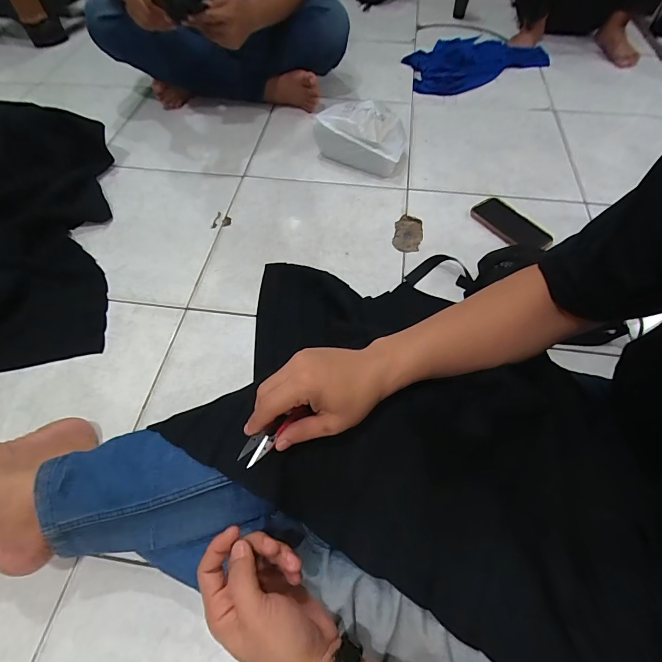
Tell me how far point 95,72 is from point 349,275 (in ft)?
3.408

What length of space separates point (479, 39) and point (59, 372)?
1522 mm

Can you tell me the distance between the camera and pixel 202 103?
1.010 meters

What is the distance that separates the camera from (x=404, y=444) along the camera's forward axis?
39.6cm

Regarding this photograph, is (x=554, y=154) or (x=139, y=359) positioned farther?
(x=554, y=154)

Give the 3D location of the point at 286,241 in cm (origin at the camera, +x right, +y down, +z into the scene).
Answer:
(-9.0, -18.2, 75.2)

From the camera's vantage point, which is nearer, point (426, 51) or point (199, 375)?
point (199, 375)

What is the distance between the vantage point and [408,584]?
1.123ft

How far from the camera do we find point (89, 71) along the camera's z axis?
1.082 metres

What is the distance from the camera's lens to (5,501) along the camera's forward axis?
39.8 centimetres

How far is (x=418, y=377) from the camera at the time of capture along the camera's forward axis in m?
0.360

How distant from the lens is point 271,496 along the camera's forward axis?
371mm

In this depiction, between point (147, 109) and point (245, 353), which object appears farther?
point (147, 109)

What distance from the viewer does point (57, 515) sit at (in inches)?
15.87

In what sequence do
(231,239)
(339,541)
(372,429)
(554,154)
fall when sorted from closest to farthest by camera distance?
1. (339,541)
2. (372,429)
3. (231,239)
4. (554,154)

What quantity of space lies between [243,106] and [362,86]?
341 mm

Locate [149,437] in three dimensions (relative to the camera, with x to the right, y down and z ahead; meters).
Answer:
(-0.211, 0.124, 0.429)

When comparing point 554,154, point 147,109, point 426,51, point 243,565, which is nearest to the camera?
point 243,565

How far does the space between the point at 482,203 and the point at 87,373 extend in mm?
841

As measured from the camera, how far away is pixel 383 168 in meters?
0.845

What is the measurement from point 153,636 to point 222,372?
340 mm

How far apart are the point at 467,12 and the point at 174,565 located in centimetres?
174.7

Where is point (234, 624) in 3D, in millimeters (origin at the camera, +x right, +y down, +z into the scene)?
(-72, 220, 276)
